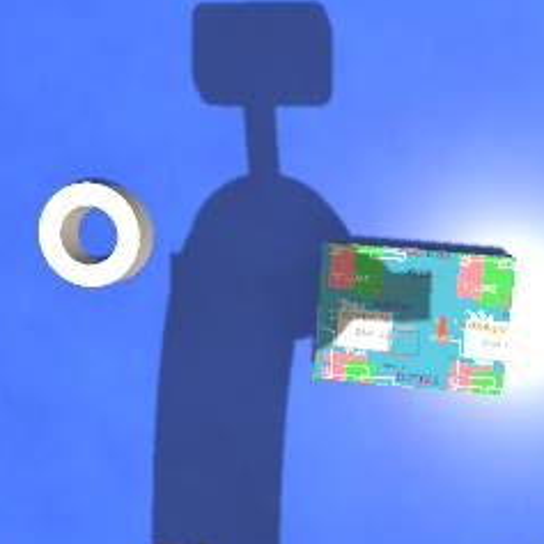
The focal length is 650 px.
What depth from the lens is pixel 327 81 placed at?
352 millimetres

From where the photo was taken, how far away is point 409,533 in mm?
364

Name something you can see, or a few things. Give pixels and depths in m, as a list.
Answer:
- box (414,317): 0.328 m

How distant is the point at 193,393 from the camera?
1.258 feet

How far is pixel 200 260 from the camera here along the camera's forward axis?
37.6cm

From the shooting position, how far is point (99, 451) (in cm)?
39.9
